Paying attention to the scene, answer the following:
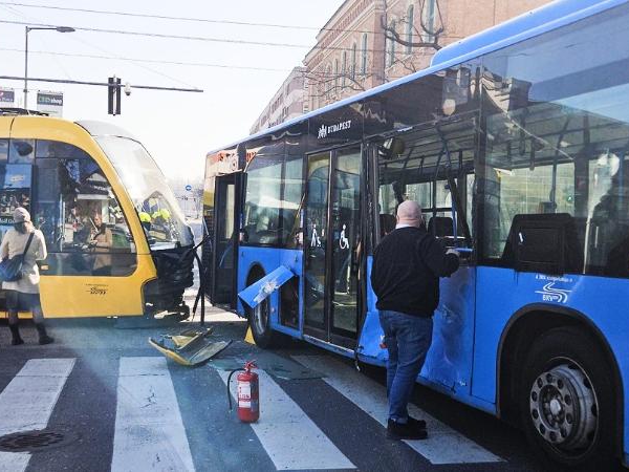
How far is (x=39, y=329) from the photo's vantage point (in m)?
9.95

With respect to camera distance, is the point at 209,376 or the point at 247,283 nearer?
the point at 209,376

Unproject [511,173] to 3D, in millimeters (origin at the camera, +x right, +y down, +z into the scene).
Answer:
(1434, -455, 5364)

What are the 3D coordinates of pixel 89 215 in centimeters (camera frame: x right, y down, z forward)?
(-340, -31, 1102)

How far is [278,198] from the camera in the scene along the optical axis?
9.98m

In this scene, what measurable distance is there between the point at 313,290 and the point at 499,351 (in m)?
3.66

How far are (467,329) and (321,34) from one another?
48153 millimetres

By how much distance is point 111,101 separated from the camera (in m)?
24.7

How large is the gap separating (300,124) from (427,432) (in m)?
4.78

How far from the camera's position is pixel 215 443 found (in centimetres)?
560

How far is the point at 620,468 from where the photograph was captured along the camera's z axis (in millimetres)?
5096

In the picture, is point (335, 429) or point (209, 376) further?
point (209, 376)

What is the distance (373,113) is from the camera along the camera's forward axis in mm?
7482

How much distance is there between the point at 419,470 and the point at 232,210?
800cm

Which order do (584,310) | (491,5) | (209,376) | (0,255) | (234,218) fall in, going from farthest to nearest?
(491,5) → (234,218) → (0,255) → (209,376) → (584,310)

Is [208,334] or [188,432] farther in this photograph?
[208,334]

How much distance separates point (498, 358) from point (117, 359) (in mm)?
5147

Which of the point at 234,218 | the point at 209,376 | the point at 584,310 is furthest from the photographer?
the point at 234,218

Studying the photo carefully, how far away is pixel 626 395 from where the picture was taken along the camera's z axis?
14.1 ft

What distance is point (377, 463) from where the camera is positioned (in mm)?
5218

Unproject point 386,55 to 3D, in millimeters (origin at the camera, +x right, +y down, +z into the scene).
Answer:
(3721, -9376, 38023)

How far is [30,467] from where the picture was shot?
497 cm

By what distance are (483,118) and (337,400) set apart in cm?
309
